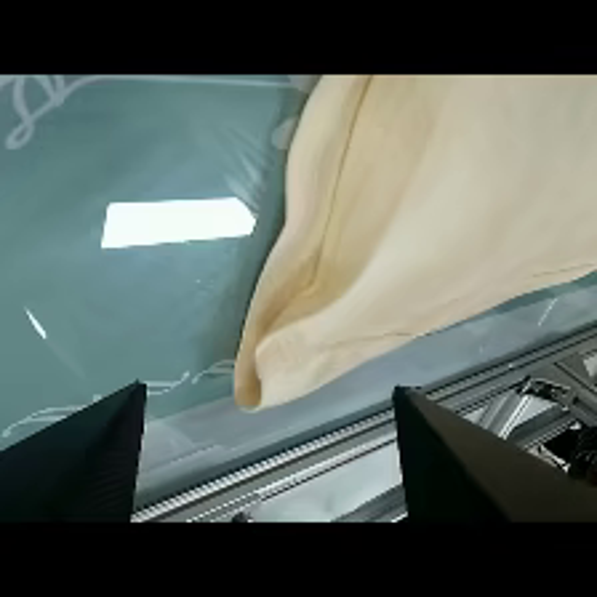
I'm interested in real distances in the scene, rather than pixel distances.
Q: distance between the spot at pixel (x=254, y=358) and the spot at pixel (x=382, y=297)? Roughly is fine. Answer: 64 millimeters
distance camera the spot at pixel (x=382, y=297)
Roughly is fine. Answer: 271 millimeters
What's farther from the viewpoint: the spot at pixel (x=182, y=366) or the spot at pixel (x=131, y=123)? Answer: the spot at pixel (x=182, y=366)
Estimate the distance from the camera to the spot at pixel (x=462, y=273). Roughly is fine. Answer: 308 millimeters
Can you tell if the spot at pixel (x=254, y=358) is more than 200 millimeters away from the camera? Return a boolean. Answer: true
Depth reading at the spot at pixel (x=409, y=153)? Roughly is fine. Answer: 234 millimeters
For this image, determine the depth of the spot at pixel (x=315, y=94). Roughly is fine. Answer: 194 millimeters
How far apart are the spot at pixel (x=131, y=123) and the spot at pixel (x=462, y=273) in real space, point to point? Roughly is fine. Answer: 191 millimeters
